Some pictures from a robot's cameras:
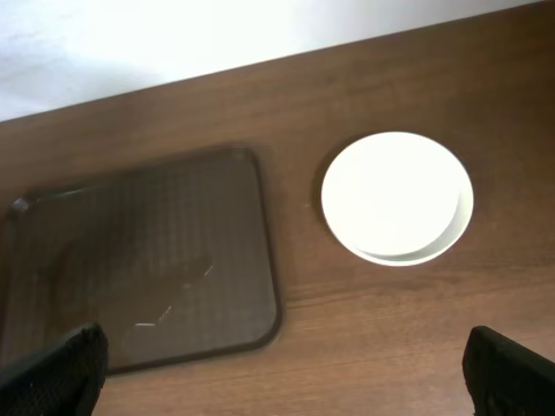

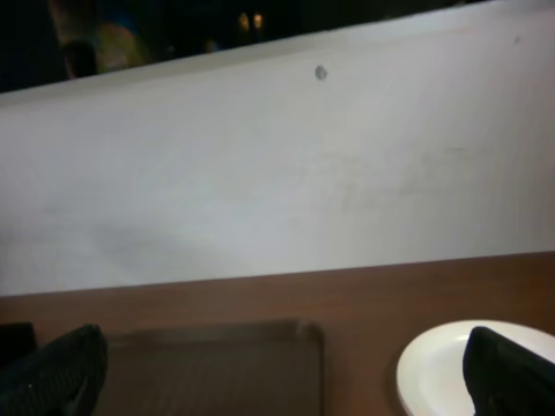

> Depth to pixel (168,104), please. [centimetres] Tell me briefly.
It's 61.4cm away.
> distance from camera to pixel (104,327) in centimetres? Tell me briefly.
Around 60.7cm.
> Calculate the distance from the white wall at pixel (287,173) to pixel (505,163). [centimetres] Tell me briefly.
Best guess: 34.2cm.
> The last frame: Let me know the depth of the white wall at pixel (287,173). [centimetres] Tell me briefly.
That's 62.5cm.
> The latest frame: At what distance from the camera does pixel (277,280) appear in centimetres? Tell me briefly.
It's roughly 66.6cm from the lens.
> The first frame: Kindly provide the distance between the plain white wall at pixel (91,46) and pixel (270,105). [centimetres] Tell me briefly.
I'd say 28.9cm.
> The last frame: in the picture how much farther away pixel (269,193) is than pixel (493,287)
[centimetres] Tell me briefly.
Pixel (269,193) sits 9.7cm further back.
